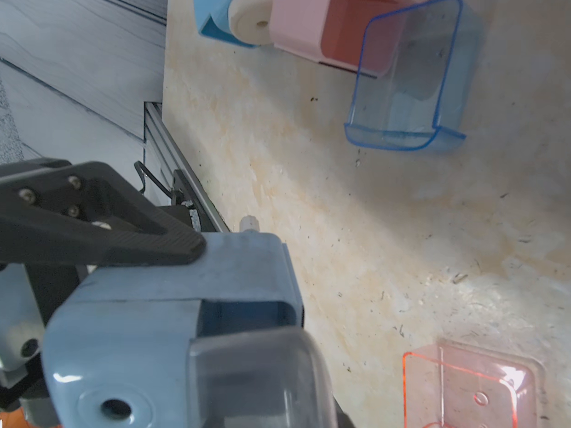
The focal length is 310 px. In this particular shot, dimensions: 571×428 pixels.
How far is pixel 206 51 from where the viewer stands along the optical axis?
1.254 ft

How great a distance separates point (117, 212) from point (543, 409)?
0.205 metres

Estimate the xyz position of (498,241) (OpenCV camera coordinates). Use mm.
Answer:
(98, 12, 143)

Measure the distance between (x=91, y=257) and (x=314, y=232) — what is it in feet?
0.559

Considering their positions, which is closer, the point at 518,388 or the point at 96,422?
the point at 96,422

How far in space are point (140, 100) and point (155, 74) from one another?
0.054 metres

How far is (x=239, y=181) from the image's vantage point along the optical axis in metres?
0.343

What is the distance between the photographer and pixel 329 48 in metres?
0.157

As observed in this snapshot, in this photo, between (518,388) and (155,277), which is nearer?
(155,277)

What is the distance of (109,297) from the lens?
0.297 feet

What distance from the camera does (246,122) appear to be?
0.320m

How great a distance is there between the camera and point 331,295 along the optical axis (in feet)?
0.780

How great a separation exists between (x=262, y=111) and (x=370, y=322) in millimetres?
197

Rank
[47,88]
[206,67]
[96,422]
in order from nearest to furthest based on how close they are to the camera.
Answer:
[96,422], [206,67], [47,88]

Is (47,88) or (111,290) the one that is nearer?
(111,290)

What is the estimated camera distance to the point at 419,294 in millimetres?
177

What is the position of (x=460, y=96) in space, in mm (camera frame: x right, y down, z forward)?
(81, -50, 152)

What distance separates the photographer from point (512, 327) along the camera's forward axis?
0.140 m

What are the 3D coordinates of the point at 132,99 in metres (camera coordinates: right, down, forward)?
(-0.283, -0.194, 0.585)

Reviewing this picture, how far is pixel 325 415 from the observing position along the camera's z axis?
0.065 metres

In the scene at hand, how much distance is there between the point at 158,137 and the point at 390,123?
0.454m

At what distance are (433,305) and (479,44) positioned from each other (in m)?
0.120

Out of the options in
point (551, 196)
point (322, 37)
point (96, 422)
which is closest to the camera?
point (96, 422)
